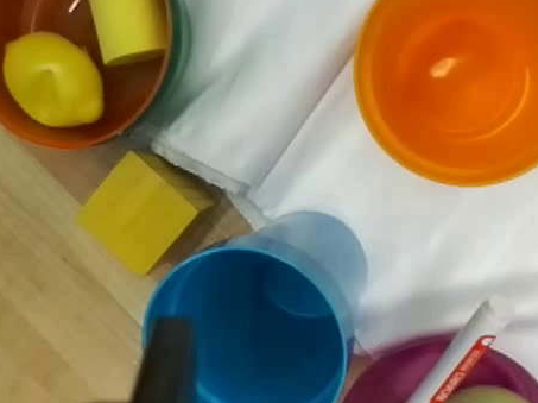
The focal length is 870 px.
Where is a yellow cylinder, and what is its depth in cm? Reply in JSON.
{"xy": [128, 21], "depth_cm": 43.7}
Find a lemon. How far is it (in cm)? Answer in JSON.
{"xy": [56, 81], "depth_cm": 44.9}
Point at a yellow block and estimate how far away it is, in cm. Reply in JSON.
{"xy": [146, 212], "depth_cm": 46.7}
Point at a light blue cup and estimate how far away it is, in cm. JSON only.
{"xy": [248, 345], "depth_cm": 44.0}
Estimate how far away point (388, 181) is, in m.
0.486
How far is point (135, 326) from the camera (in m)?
0.535
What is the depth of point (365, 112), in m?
0.344
